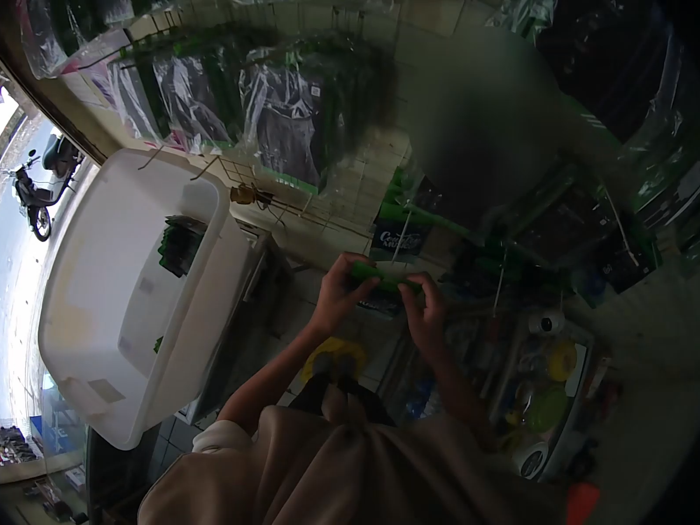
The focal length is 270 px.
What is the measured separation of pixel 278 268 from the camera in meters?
1.185

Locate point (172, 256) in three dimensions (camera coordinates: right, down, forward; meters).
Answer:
(-0.593, -0.015, 0.763)

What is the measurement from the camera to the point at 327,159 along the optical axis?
0.280 meters

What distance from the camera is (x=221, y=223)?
1.590 ft

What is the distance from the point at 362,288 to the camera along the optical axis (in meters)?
0.358

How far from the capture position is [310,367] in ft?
4.029

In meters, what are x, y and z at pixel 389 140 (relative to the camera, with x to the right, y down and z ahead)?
(0.071, -0.208, 0.425)

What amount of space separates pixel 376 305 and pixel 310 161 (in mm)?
247

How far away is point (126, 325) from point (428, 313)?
3.390 ft

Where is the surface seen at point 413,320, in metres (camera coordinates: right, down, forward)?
(0.087, 0.079, 0.355)

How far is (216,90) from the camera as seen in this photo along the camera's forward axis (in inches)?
9.73

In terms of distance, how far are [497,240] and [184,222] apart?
918 millimetres

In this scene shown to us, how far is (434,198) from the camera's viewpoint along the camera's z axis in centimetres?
31.3

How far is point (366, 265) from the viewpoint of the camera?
0.351 m

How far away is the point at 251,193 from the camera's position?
2.686 feet
